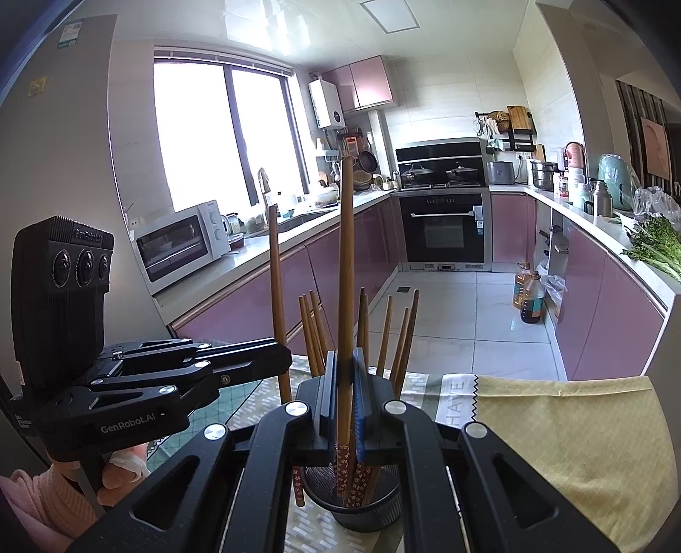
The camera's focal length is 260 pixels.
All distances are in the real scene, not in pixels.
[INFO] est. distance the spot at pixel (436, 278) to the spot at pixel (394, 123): 1.75 m
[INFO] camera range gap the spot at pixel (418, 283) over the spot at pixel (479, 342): 0.87 m
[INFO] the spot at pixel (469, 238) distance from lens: 2.13 m
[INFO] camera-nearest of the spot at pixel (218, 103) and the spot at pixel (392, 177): the spot at pixel (218, 103)
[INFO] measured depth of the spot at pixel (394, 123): 2.37 m
